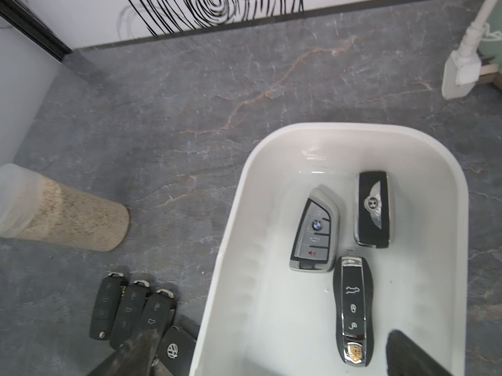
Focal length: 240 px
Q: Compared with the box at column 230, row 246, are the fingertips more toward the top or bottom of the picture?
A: Bottom
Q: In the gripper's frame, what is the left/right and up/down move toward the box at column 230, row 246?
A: Left 0.034 m, down 0.037 m
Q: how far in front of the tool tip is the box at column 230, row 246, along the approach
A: 0.102 m
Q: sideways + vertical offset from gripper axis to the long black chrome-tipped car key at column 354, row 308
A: Right 0.067 m, down 0.071 m
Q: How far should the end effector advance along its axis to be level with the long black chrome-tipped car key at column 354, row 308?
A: 0.074 m
